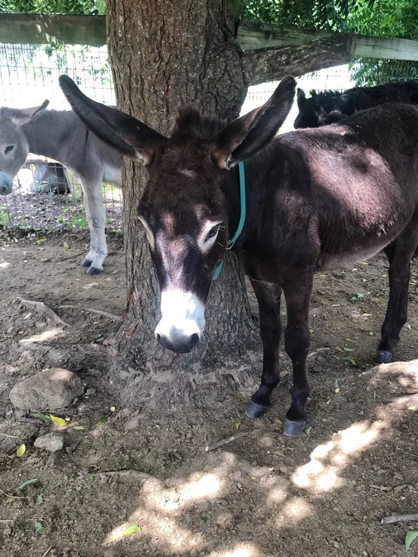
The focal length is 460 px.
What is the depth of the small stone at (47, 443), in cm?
260.0
